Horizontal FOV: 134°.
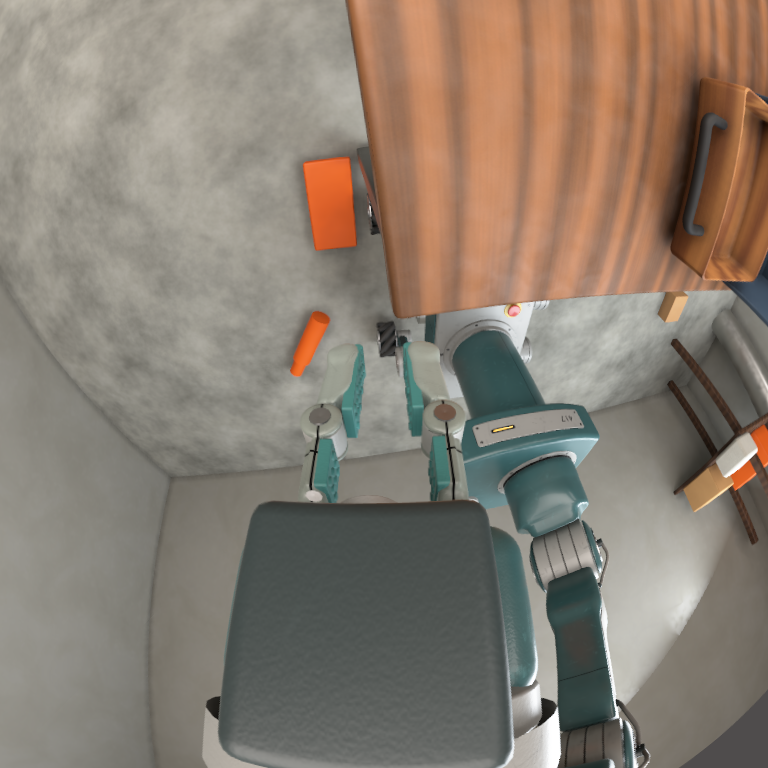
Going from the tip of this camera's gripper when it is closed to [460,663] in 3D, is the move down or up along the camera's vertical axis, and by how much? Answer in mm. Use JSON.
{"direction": "down", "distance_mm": 30}

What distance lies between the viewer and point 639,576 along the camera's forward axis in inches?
48.44

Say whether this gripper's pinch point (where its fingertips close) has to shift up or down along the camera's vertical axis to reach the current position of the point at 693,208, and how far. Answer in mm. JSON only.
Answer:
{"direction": "up", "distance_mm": 161}

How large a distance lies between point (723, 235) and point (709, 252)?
0.132m

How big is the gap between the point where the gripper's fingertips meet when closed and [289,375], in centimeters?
140.7

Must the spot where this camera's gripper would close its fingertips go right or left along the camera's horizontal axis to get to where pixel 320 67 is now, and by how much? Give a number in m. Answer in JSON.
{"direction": "left", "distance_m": 0.176}

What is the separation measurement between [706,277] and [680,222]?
66 millimetres

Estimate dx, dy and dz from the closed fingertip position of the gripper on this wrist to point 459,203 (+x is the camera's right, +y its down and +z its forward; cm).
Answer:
(6.2, -14.6, 11.8)

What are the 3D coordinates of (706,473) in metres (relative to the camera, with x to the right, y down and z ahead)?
(1.850, 0.514, 1.189)

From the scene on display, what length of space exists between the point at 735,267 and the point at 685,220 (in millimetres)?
189

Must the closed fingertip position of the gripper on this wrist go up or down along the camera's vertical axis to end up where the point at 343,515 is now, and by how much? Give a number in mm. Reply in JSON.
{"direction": "down", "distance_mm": 19}

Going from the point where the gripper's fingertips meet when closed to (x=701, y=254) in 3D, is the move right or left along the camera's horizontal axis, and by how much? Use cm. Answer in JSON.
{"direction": "right", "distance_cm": 33.2}

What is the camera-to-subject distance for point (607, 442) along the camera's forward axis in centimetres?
184.2

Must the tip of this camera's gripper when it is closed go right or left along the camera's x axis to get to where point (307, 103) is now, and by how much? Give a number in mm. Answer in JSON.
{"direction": "left", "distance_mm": 217}

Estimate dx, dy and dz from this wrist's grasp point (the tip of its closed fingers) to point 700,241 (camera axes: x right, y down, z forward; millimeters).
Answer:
(329, -146, 85)

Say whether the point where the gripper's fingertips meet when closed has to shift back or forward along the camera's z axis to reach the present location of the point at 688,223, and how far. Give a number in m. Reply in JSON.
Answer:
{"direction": "forward", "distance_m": 0.070}

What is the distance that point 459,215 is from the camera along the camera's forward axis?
246 mm

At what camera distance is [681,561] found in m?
1.189

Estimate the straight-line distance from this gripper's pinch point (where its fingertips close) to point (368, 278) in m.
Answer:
1.099

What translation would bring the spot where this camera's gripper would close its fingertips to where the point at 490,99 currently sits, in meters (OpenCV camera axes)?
(0.080, -0.210, 0.052)
